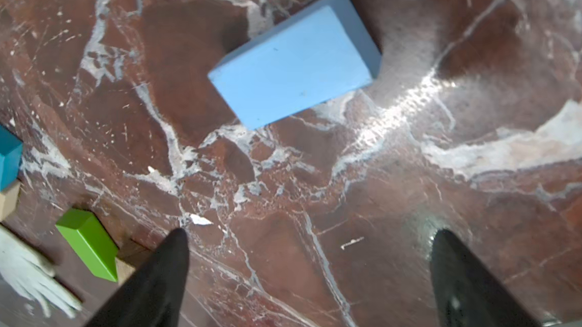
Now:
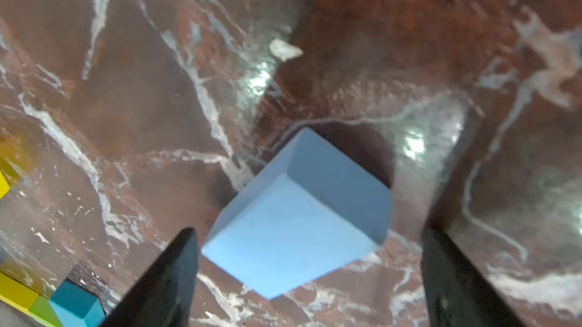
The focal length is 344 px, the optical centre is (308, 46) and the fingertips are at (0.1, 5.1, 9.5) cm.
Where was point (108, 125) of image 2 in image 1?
out of view
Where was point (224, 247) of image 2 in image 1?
[234, 71]
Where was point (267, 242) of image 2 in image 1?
[280, 67]
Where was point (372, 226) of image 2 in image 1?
[370, 65]
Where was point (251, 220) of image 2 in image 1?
[274, 46]
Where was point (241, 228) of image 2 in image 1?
[263, 51]
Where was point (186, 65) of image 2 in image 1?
out of view
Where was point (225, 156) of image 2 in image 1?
[255, 2]
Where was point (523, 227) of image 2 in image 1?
[460, 101]
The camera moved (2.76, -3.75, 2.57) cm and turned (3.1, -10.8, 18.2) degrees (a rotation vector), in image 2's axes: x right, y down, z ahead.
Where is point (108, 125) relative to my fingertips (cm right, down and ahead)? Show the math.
Match in image 1: out of view, so can't triangulate
Depth by eye ≈ 12.0 cm
Right of the camera ≈ -7.0 cm
Down from the camera ≈ 2.6 cm
Offset = (right, down, depth) - fingertips = (-7.0, 2.6, 12.0) - (0.1, 5.1, 9.5) = (-7.1, -2.5, 2.5) cm
Would the fingertips close on that exact spot? no
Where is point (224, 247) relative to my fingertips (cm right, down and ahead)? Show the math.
Match in image 1: (234, 71)
Lens distortion: small
Without the rotation = (234, 71) rotated by (-3.1, 10.8, -18.2) degrees = (313, 100)
Shift in y = 100 - 247 = -147 px
Pixels from centre = 100 - 46 = 54 px
Depth = (focal length * move down - pixels from centre * move ahead) / shift = (344 * (-3.75) - 54 * 2.57) / (-147) = (-1290 - 138.78) / (-147) = -1428.78 / (-147) = 9.7 cm
Right of the camera ≈ -2.4 cm
Down from the camera ≈ 5.3 cm
Offset = (right, down, depth) - fingertips = (-2.4, 5.3, 9.7) - (0.1, 5.1, 9.5) = (-2.5, 0.2, 0.2) cm
Would the fingertips close on that exact spot? maybe
